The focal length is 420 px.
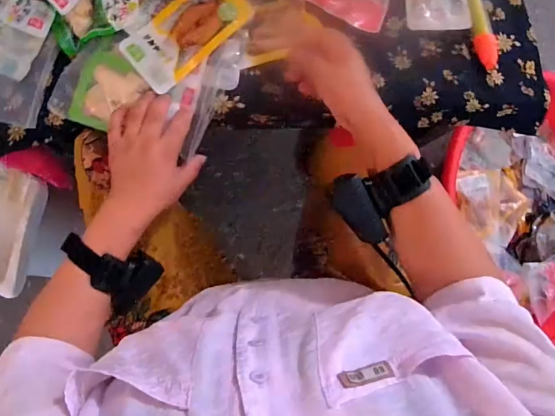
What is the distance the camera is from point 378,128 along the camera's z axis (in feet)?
1.188

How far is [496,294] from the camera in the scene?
319 mm

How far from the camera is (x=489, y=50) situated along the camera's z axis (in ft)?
1.471

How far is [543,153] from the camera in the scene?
0.875 meters

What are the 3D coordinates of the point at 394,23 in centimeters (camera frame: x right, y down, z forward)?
(14.5, -22.3, 45.9)

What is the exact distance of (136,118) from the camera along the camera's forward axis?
0.401 m

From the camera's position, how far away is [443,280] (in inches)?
14.49

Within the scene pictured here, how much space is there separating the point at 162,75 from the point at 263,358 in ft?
0.981

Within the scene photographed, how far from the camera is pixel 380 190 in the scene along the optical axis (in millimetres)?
372

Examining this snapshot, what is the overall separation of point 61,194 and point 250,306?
19.91 inches

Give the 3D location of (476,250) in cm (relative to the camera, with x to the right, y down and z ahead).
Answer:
(18.5, 4.6, 35.9)

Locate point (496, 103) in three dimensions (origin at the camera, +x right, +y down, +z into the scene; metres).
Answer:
(0.283, -0.125, 0.469)

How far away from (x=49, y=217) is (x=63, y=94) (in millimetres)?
346

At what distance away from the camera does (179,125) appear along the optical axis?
41.5 cm

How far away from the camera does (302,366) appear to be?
27.0 cm
